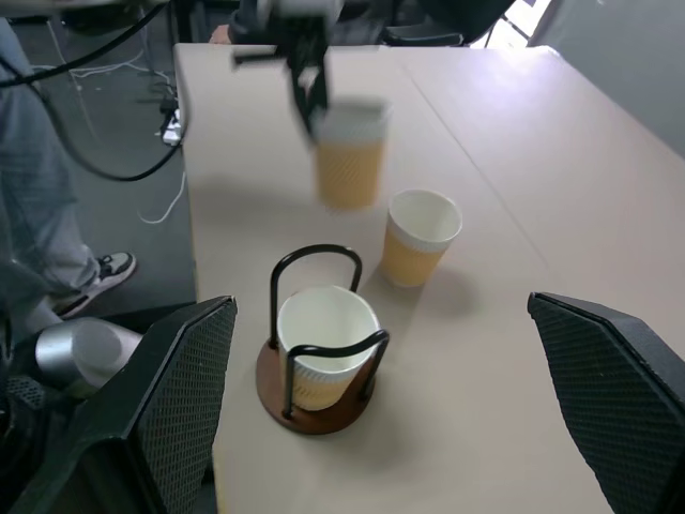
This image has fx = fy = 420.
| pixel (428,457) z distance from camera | 340 millimeters |
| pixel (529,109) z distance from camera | 714 millimeters |
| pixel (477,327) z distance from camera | 422 millimeters |
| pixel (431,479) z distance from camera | 330 millimeters |
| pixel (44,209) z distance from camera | 848 millimeters |
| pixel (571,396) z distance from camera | 87 millimeters |
